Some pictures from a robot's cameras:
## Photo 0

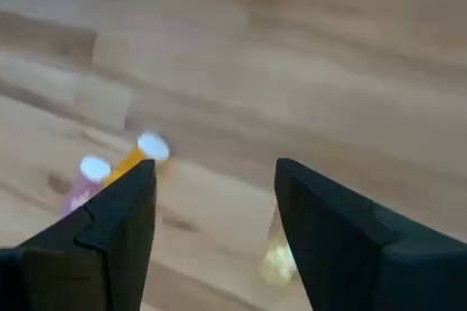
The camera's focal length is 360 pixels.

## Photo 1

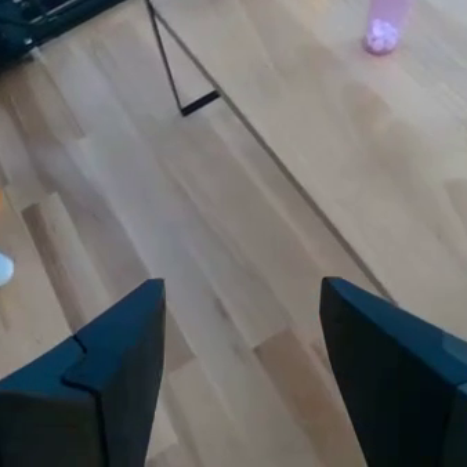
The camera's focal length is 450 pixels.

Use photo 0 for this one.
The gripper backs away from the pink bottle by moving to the right.
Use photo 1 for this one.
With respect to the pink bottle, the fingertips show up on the left side of the frame.
